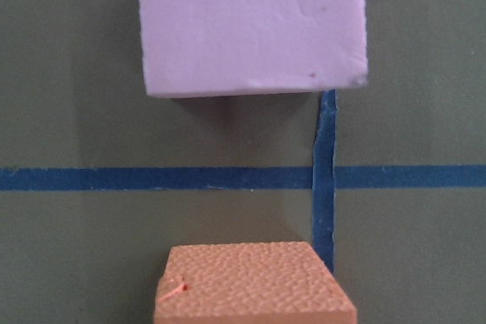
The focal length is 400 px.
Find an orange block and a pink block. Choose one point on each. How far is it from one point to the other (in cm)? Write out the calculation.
Orange block: pixel (239, 288), depth ~ 12.9 cm
Pink block: pixel (252, 5), depth ~ 10.9 cm
Gap in the image plane ~ 8.5 cm
Depth gap = 12.9 - 10.9 = 2.0 cm
Distance = sqrt(gap in the image plane**2 + depth gap**2) = sqrt(8.5**2 + 2.0**2) = 8.7 cm
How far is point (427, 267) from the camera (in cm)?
17.6
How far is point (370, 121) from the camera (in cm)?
17.2
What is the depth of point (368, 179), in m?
0.17
